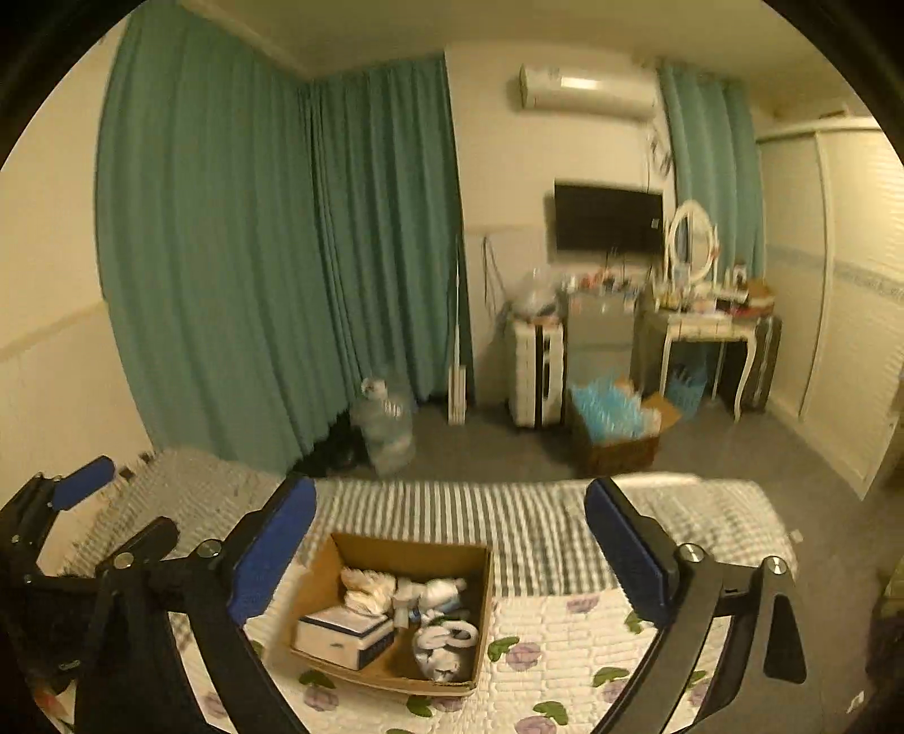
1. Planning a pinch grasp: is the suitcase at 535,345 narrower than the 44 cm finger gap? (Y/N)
Y
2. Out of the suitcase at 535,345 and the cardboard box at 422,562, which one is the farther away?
the suitcase
